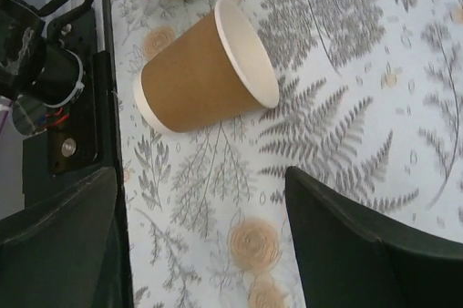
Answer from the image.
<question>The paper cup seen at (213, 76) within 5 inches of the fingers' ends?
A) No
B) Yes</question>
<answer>B</answer>
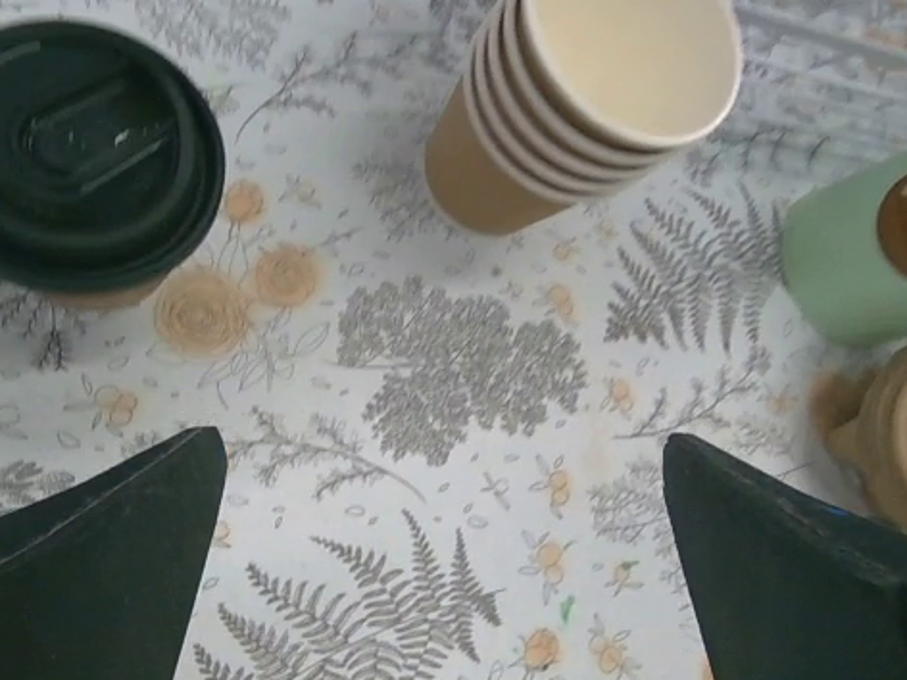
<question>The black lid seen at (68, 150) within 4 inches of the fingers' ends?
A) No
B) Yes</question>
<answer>A</answer>
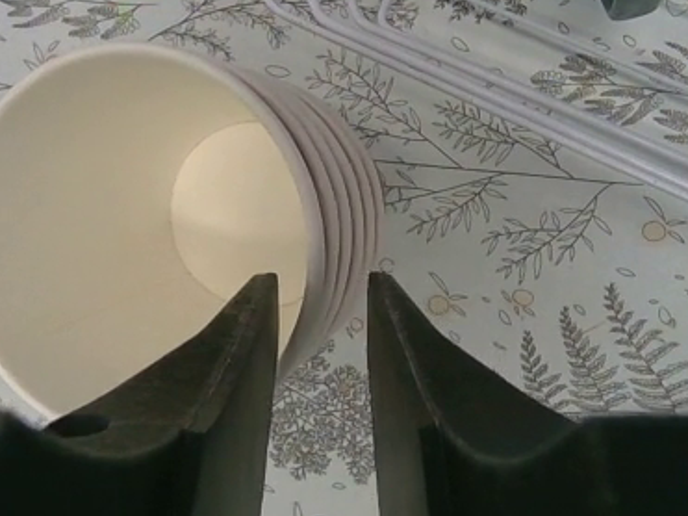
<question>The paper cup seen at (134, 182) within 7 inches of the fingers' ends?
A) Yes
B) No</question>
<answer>A</answer>
